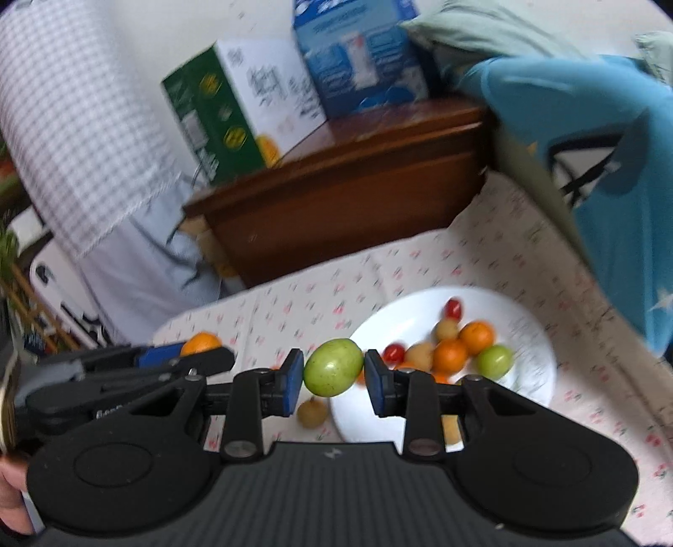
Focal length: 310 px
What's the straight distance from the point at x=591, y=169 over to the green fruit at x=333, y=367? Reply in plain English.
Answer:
The point at x=591, y=169 and the green fruit at x=333, y=367 are 218 mm apart.
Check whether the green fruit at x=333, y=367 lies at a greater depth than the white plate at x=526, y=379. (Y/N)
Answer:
N
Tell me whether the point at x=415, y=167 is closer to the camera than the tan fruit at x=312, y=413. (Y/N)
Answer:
N
